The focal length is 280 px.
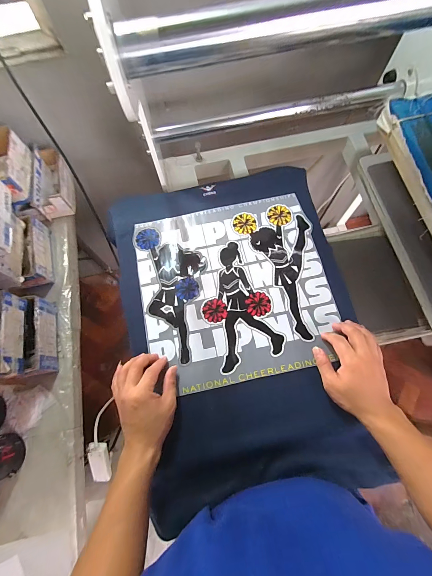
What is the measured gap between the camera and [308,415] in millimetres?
453

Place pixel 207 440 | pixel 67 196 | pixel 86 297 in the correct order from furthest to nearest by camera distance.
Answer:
pixel 86 297, pixel 67 196, pixel 207 440

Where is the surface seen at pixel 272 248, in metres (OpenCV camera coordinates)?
(0.112, -0.078, 0.547)

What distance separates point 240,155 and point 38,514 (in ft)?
3.075

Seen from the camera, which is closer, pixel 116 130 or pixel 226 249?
pixel 226 249

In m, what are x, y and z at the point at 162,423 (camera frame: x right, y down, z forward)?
(-0.079, 0.199, 0.409)

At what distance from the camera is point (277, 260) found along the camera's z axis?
53.6 centimetres

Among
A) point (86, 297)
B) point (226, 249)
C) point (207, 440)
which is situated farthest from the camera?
point (86, 297)

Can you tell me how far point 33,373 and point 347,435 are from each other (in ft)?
1.931

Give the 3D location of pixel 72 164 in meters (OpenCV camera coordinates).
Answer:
(-0.386, -0.333, 0.748)

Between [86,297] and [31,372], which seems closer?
[31,372]

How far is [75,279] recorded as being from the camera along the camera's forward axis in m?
0.708

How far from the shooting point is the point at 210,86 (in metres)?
0.763

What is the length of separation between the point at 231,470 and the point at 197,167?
0.704 meters

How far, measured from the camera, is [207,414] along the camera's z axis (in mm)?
456

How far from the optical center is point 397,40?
24.14 inches

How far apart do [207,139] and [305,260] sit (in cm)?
48.8

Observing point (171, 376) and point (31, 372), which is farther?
point (31, 372)

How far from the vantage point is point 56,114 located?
66.1 centimetres

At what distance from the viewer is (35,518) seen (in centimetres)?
53.8

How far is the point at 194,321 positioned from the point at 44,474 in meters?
0.442

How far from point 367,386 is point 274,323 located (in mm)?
170

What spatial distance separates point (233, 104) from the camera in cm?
80.1
